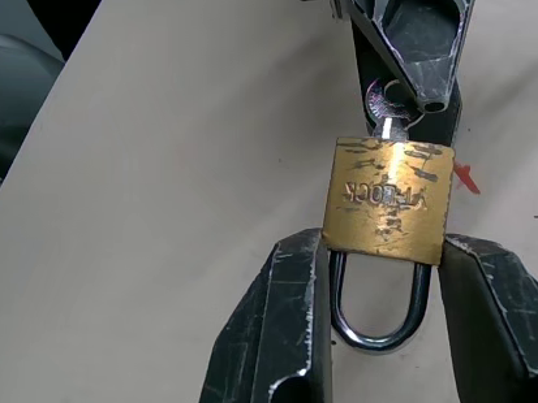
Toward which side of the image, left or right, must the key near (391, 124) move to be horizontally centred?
Left.

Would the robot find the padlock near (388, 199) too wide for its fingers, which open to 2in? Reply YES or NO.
NO.

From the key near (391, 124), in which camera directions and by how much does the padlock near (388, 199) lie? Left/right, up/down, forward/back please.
0.1in left, 0.7in down and 0.6in back.

